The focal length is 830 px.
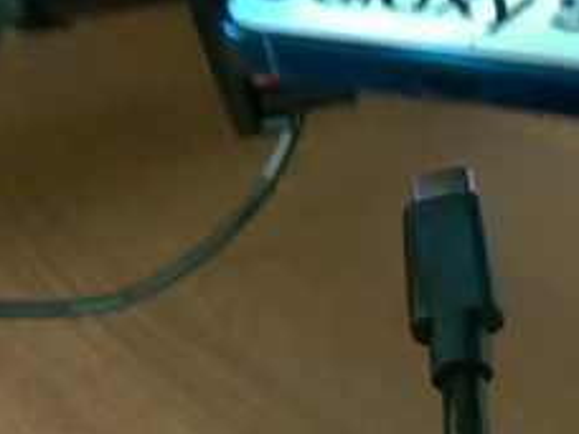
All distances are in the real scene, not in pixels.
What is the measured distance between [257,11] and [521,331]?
33.9 cm

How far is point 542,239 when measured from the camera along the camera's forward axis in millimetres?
465

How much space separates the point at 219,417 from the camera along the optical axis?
435 millimetres

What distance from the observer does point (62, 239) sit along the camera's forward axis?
1.892 feet

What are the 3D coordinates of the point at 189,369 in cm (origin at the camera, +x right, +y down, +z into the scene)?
(-5.1, 8.1, 46.4)

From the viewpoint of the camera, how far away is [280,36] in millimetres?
117

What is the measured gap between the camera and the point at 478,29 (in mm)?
107

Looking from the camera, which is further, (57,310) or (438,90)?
(57,310)

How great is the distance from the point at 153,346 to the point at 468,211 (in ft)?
1.303

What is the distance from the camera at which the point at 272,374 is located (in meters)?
0.446

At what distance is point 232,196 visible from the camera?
1.859 ft

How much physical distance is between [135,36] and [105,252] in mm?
280

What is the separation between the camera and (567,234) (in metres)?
0.462

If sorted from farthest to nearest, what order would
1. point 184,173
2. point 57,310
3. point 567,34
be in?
point 184,173
point 57,310
point 567,34

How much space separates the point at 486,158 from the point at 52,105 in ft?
1.196

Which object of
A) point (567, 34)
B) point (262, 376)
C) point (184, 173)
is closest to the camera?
point (567, 34)

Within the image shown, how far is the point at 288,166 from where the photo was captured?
0.579 meters

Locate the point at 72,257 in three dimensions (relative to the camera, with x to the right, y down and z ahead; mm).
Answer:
(-131, 25, 560)

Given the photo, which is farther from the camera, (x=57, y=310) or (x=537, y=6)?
(x=57, y=310)

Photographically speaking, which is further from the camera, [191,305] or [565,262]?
[191,305]

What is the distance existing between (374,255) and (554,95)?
39.5 centimetres

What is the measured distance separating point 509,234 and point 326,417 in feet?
0.503

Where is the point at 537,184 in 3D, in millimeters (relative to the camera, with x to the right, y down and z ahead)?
(155, -21, 501)
